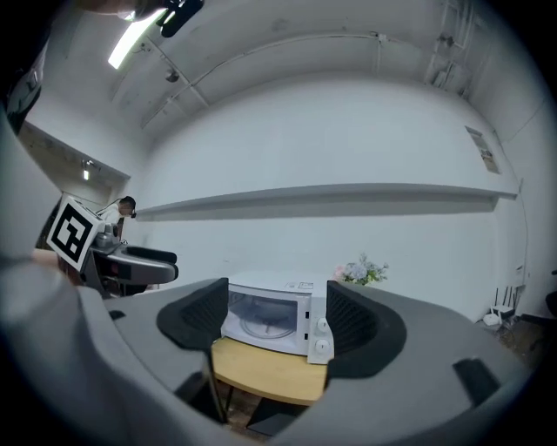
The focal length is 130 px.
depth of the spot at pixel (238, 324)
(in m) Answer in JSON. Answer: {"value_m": 0.459}
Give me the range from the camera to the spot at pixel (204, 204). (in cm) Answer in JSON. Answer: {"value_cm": 117.3}
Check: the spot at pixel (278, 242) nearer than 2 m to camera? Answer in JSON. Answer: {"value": true}
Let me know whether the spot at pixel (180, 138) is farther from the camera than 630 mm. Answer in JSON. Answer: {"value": true}
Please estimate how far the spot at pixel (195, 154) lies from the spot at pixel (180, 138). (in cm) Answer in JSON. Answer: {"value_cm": 78.7}
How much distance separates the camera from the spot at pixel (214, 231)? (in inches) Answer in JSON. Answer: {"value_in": 43.0}
